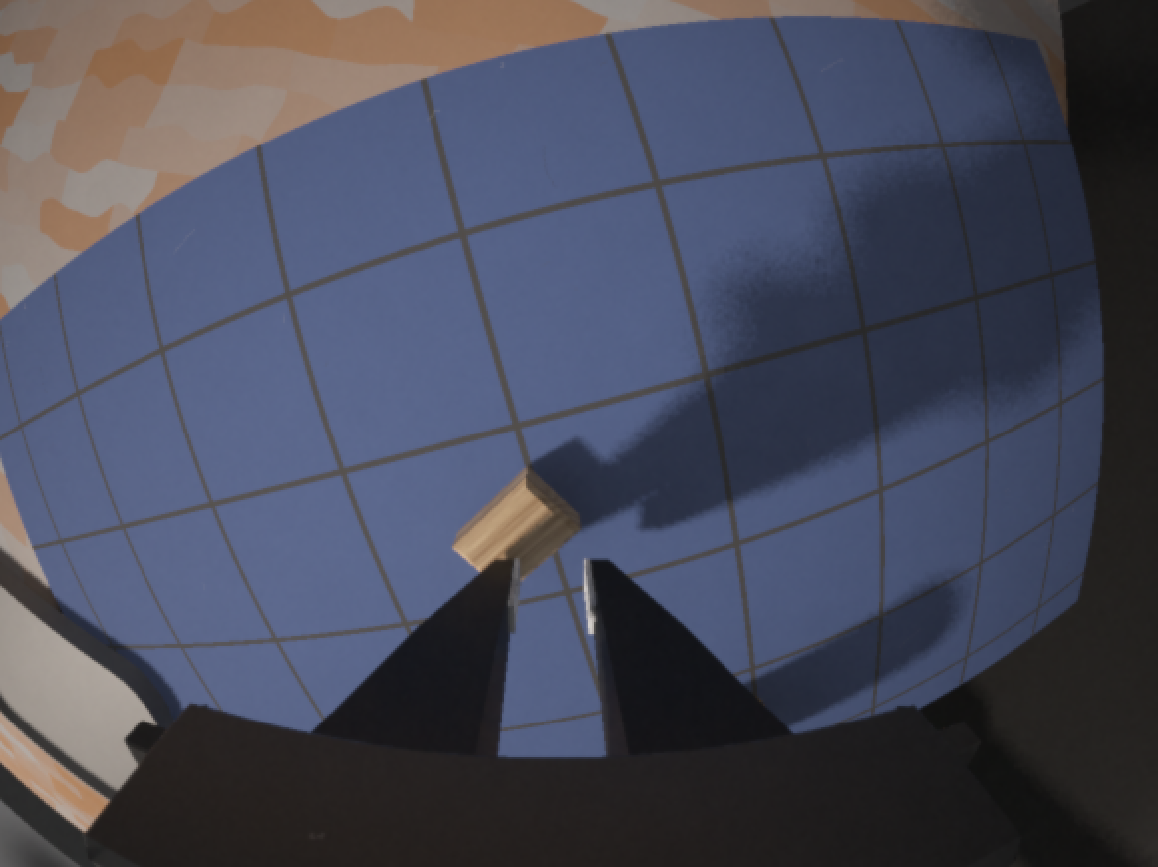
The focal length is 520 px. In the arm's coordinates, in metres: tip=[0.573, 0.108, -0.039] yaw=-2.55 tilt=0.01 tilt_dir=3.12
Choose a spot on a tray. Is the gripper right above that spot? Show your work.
Tray: at (58, 664)
Spot straight below the gripper: (551, 547)
Error right in the image ≈ -0.252 m
Error up in the image ≈ -0.098 m
Image right, in the arm's axes = (cos(yaw), sin(yaw)) = (cos(-2.55), sin(-2.55)) = (-0.830, -0.558)
Image up, in the arm's axes = (-sin(yaw), cos(yaw)) = (0.558, -0.830)
Move = error right × image right + error up × image up = -0.252 × (-0.830, -0.558) + (-0.098) × (0.558, -0.830) = (0.154, 0.222) m
Target = tip + move = (0.573, 0.108) + (0.154, 0.222) = (0.727, 0.330) m
Distance to move = √(0.154² + 0.222²) = 0.270 m
Lined up (within 0.02 m)? 0.270 ≥ 0.02, so no
